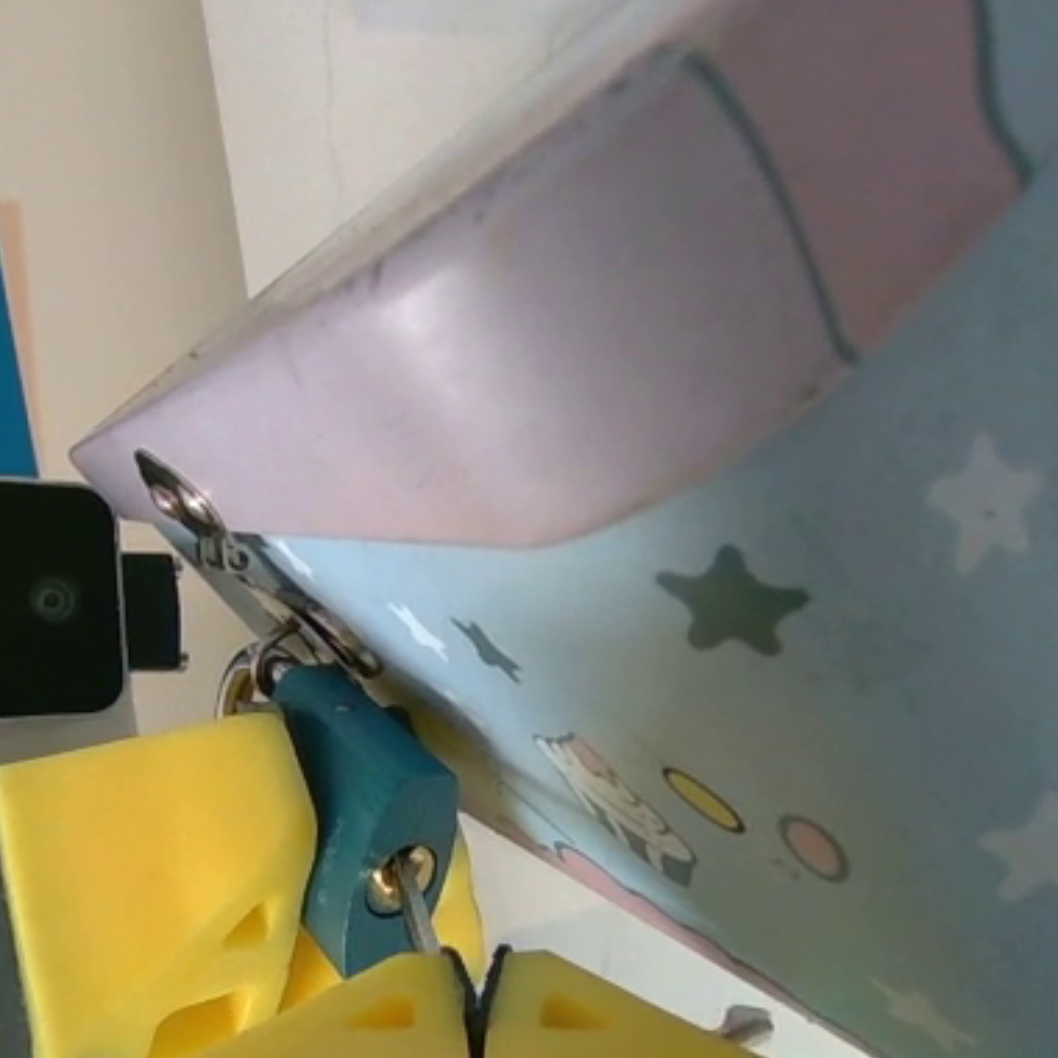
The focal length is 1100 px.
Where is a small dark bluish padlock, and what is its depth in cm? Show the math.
Location: (368, 794)
Edges: (319, 821), (457, 802)
Span in the image = sqrt((457 - 319)^2 + (821 - 802)^2) = 139 px
Physical span ≈ 1.4 cm
Depth = focal length * physical span / span in the image = 1100 * 1.4 / 139 = 11.1 cm
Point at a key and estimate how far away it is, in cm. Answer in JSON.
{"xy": [413, 906], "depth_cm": 11.4}
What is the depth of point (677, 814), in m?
0.08
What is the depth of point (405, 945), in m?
0.12
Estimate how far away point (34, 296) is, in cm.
66.0
